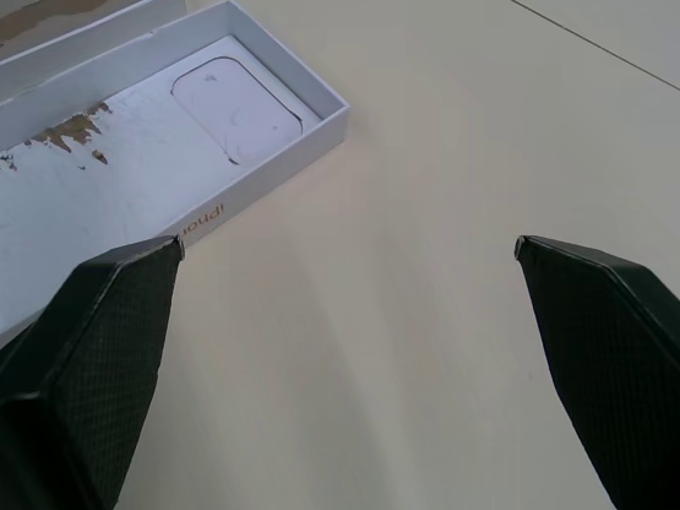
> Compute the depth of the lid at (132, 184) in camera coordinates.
9 inches
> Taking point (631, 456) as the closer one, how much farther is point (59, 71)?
6 inches
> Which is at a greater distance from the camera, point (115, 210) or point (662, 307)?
Point (115, 210)
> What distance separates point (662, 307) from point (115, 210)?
9 inches
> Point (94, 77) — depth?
9 inches
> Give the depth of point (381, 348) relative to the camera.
8 inches
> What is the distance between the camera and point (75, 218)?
9 inches
